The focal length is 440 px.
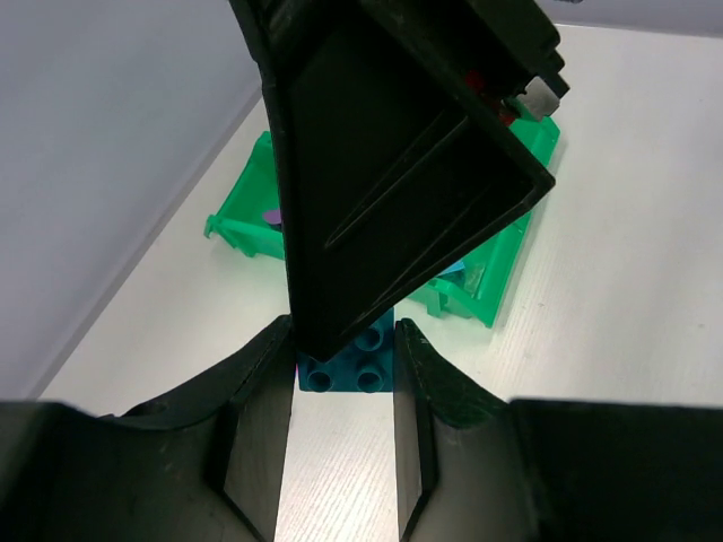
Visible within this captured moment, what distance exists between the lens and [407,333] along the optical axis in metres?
0.126

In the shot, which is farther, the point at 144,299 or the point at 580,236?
the point at 144,299

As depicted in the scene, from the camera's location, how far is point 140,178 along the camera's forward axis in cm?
58.3

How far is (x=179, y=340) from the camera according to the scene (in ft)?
1.653

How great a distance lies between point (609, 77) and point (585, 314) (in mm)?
314

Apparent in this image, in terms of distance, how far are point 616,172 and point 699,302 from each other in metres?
0.158

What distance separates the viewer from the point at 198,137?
640 mm

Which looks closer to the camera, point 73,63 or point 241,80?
point 73,63

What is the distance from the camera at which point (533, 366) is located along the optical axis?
398 millimetres

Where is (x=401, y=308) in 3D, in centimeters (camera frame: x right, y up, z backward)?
(4.6, -3.2, -45.6)

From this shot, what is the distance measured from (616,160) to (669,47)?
18.5 cm

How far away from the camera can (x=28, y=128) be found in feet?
1.489

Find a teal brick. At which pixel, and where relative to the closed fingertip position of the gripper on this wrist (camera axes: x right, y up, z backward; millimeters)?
(350, 367), offset (4, -11, 11)

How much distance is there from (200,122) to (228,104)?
0.060 m

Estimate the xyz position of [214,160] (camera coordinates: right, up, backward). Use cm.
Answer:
(-20.6, 16.9, -63.6)

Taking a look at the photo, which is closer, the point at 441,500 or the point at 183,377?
the point at 441,500

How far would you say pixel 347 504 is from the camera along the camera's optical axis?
1.259 ft

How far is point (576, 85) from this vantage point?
53.4cm
